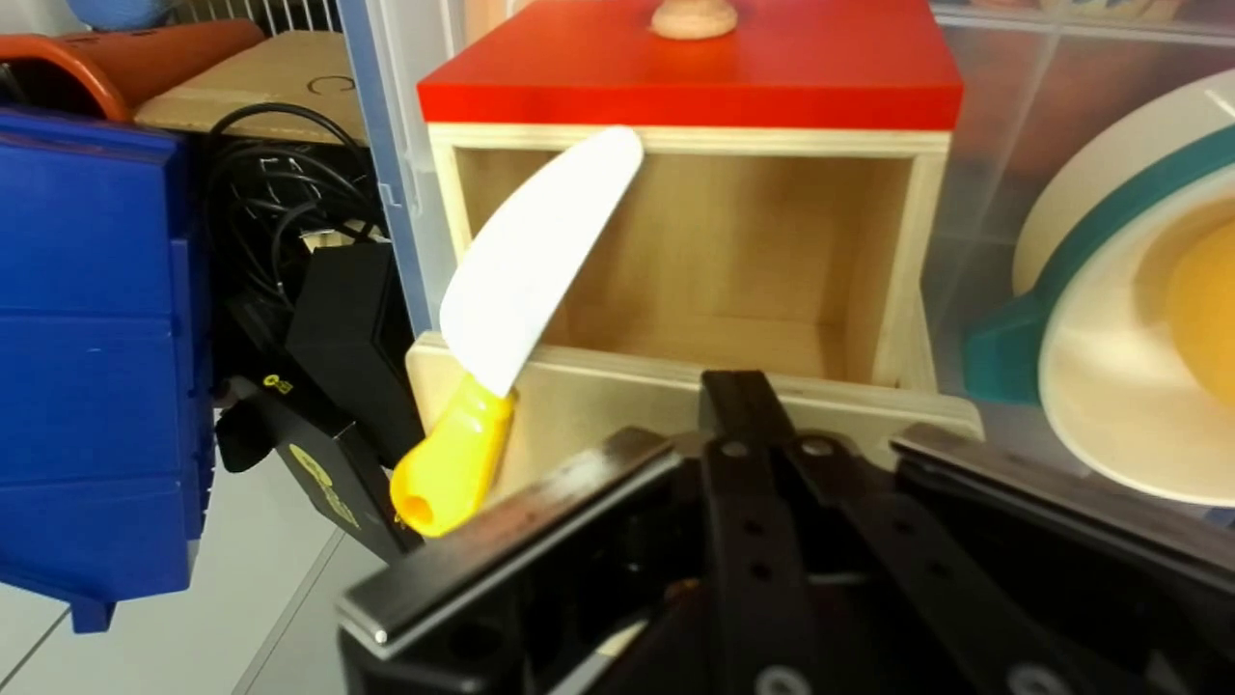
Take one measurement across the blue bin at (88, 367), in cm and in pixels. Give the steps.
Real span: about 35.6 cm
Edge pixels: (107, 124), (107, 628)
Span in the image = 628 - 124 = 504 px
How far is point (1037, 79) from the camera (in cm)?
21.8
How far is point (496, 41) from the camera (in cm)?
18.5
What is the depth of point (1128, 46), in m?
0.21
